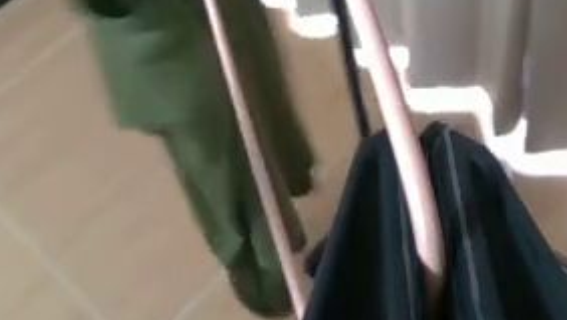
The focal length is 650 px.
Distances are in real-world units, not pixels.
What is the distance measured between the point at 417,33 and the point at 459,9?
14.2cm

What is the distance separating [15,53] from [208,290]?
2.856 feet

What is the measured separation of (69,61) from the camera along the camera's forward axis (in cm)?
164.3

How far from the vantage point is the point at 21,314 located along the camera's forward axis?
52.10 inches

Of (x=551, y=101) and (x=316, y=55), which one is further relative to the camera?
(x=316, y=55)

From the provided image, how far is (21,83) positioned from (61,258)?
0.510m

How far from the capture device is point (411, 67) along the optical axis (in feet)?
4.049

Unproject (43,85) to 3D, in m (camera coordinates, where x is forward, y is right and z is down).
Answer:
(1.624, -0.553, -0.173)

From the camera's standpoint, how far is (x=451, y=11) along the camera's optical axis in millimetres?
1008

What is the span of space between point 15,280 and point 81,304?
169 mm

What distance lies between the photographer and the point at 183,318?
1.208m

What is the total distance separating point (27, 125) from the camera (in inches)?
61.97

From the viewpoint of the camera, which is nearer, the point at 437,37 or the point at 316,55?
the point at 437,37

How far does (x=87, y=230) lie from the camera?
54.07 inches

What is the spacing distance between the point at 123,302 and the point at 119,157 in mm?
328

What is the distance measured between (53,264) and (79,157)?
0.244m

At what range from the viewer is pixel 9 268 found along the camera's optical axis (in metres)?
1.388

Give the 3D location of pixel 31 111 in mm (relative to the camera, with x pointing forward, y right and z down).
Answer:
(1592, -570, -109)

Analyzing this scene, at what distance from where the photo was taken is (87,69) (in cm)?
161.6

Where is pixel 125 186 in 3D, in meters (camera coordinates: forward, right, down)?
(1.400, -0.317, 0.055)
